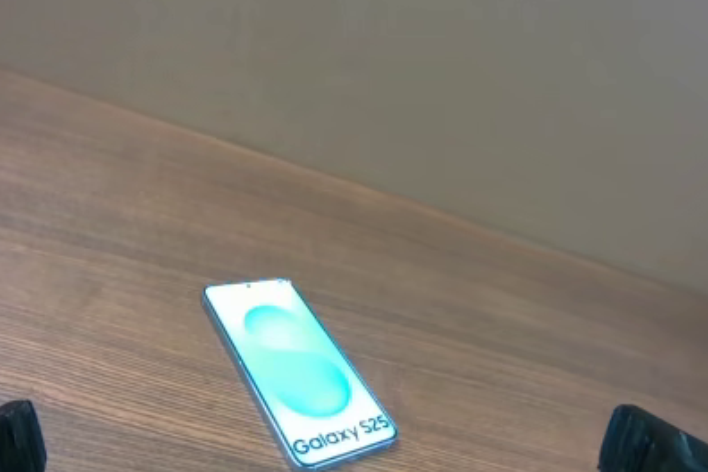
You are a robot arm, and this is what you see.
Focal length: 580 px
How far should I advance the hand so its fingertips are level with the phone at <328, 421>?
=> 17.5 centimeters
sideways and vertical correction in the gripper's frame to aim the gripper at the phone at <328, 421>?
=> left by 0.2 centimeters; down by 16.9 centimeters
